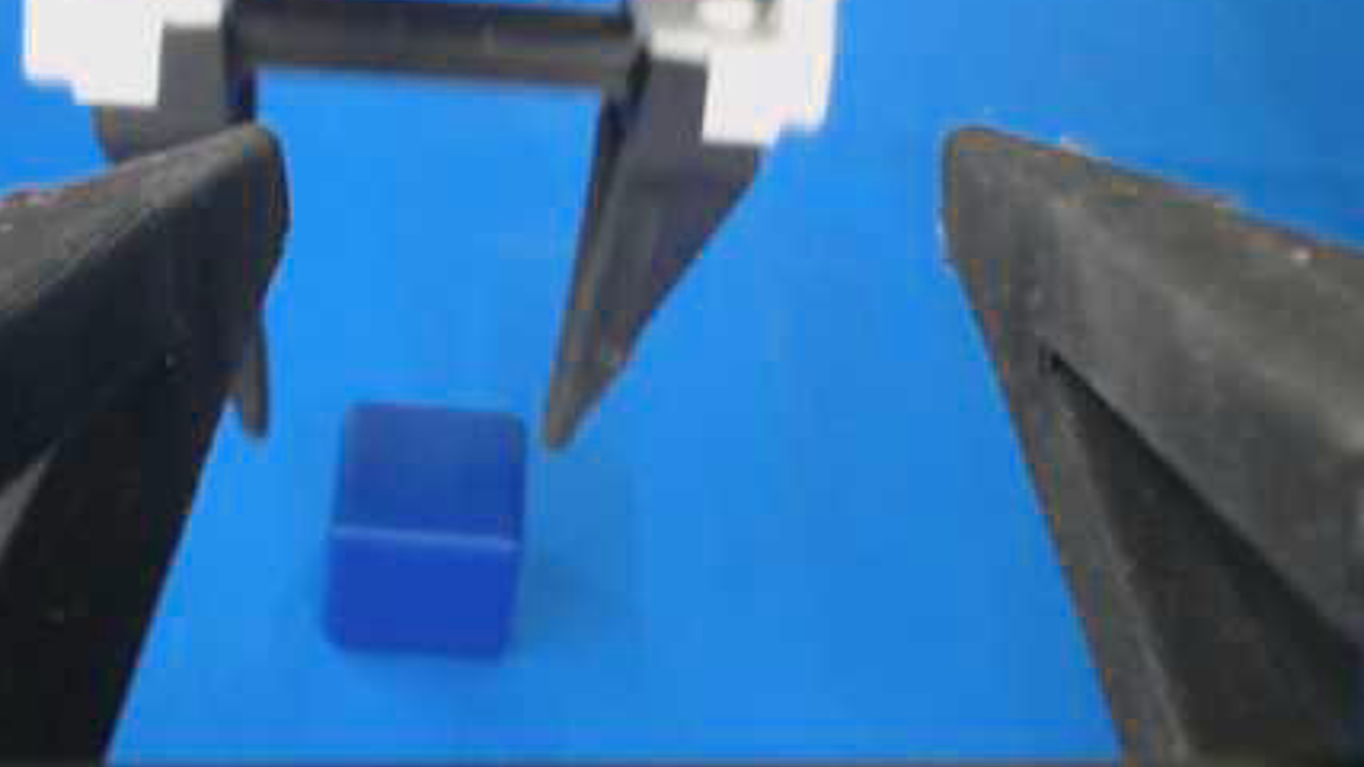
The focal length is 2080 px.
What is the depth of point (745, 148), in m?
0.327
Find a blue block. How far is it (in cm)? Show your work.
Position in the image: (429, 503)
Edge pixels: (418, 649), (434, 410)
Apparent size = sqrt((434 - 418)**2 + (649 - 410)**2) = 240 px
Real size ~ 5.1 cm
Distance = focal length * real size / apparent size = 2080 * 5.1 / 240 = 44.2 cm
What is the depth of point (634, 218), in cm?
33.6
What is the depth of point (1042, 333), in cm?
13.2
